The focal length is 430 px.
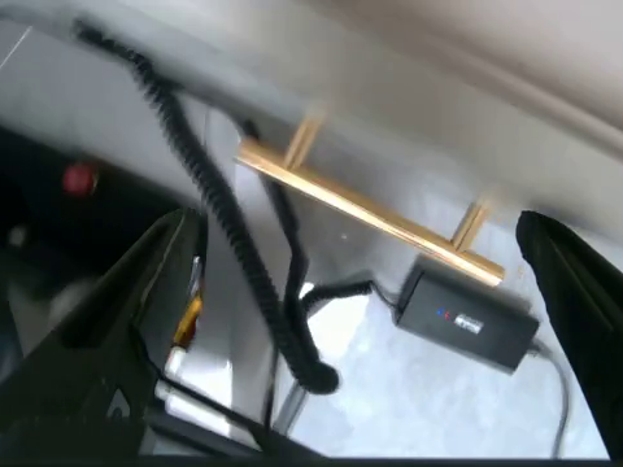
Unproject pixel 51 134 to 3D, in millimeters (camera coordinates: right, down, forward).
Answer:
(-267, -102, 445)

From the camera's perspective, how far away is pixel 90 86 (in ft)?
1.42

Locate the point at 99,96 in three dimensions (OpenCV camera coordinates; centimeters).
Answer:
(-21.3, -13.8, 43.4)

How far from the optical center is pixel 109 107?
0.43 meters

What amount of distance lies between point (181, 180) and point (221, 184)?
4.9cm

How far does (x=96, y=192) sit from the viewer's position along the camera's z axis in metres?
0.44

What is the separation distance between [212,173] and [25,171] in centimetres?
20.0

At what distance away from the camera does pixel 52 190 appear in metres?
0.44

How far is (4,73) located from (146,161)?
0.572 feet

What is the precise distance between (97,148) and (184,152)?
0.10 metres

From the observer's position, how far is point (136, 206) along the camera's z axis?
43.9cm

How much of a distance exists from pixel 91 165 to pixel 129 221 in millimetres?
69

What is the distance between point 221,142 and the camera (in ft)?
1.37

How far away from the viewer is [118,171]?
440 mm

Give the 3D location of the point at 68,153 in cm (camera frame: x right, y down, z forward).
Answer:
(-24.9, -8.2, 44.4)

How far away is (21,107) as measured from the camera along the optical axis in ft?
1.47

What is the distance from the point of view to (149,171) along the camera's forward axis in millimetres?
437

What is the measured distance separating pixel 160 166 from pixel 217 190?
72mm
